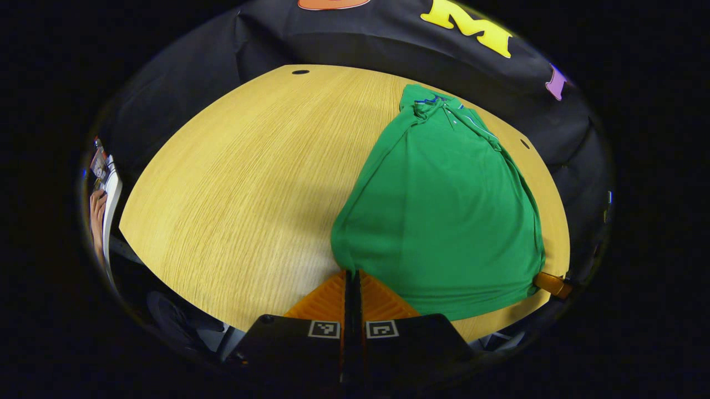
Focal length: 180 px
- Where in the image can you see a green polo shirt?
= column 444, row 205
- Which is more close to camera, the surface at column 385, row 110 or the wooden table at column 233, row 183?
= wooden table at column 233, row 183
